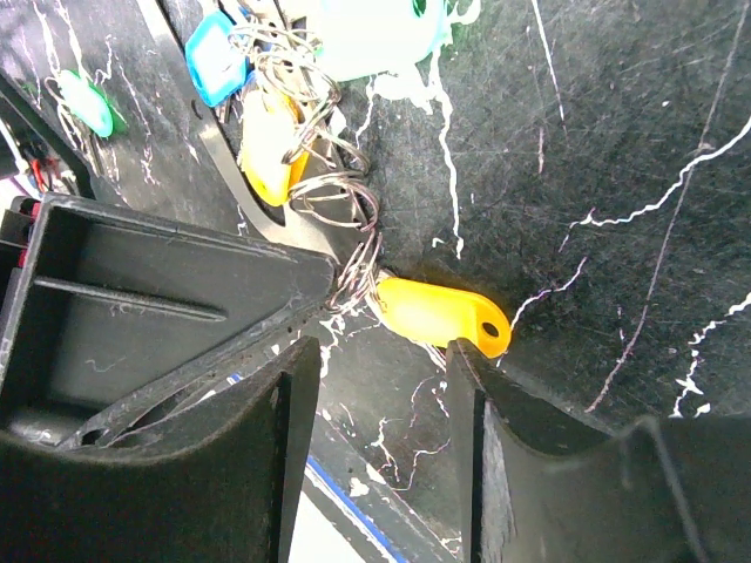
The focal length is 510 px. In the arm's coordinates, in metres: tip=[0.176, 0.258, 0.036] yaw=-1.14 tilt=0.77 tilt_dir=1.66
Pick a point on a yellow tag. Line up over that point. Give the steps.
Yellow tag: at (435, 316)
Where the gripper would land: (412, 322)
Error right in the picture ≈ 0.008 m
Error up in the picture ≈ 0.006 m
Picture right, in the arm's axes = (cos(yaw), sin(yaw)) = (cos(-1.14), sin(-1.14)) = (0.418, -0.909)
Picture up, in the arm's axes = (-sin(yaw), cos(yaw)) = (0.909, 0.418)
Move = error right · picture right + error up · picture up = 0.008 · (0.418, -0.909) + 0.006 · (0.909, 0.418) = (0.009, -0.005) m
New position = tip + move = (0.176, 0.258) + (0.009, -0.005) = (0.185, 0.253) m
Distance to move = √(0.009² + (-0.005)²) = 0.010 m
Already lined up (within 0.02 m)? 0.010 < 0.02, so yes
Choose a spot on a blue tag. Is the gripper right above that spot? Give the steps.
Blue tag: at (217, 65)
Where the gripper would land: (412, 322)
Error right in the picture ≈ -0.087 m
Error up in the picture ≈ 0.062 m
Picture right, in the arm's axes = (cos(yaw), sin(yaw)) = (cos(-1.14), sin(-1.14)) = (0.418, -0.909)
Picture up, in the arm's axes = (-sin(yaw), cos(yaw)) = (0.909, 0.418)
Move = error right · picture right + error up · picture up = -0.087 · (0.418, -0.909) + 0.062 · (0.909, 0.418) = (0.020, 0.105) m
New position = tip + move = (0.176, 0.258) + (0.020, 0.105) = (0.196, 0.363) m
Distance to move = √(0.020² + 0.105²) = 0.107 m
Lined up (within 0.02 m)? 0.107 ≥ 0.02, so no
